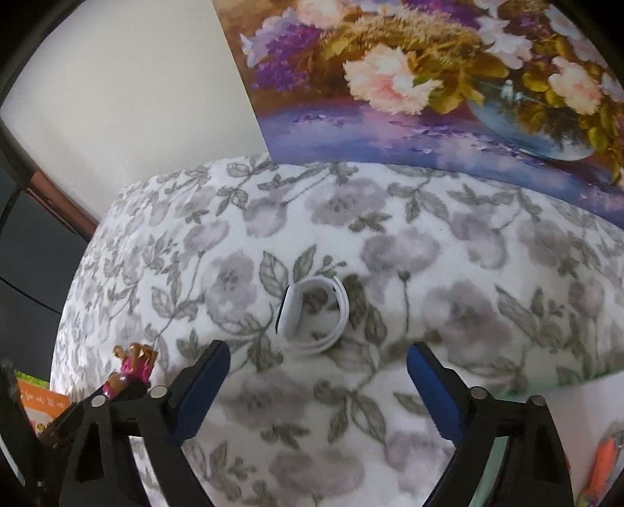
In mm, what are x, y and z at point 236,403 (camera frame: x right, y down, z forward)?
(-64, 104, 167)

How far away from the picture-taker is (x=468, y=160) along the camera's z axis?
0.190 m

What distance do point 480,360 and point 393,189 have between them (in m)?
0.171

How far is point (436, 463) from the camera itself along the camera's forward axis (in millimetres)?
113

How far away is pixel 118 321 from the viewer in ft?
0.797

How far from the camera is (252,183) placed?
27.4 cm

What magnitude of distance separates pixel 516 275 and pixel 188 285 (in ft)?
1.038

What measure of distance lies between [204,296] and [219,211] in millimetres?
110

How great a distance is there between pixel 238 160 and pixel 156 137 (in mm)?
197

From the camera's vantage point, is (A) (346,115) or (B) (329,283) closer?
(B) (329,283)

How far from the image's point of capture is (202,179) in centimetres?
31.5

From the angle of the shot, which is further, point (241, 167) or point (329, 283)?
point (241, 167)

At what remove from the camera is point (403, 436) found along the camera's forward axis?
12.9cm

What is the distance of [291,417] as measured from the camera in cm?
15.4

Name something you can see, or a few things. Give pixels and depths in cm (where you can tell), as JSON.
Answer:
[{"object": "orange box", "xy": [42, 409]}, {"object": "flower painting", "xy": [429, 78]}, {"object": "white smartwatch", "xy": [312, 319], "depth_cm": 18.3}]

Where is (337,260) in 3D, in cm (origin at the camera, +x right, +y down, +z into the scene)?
(1.8, -1.2, 19.9)

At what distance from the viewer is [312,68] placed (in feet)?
0.539
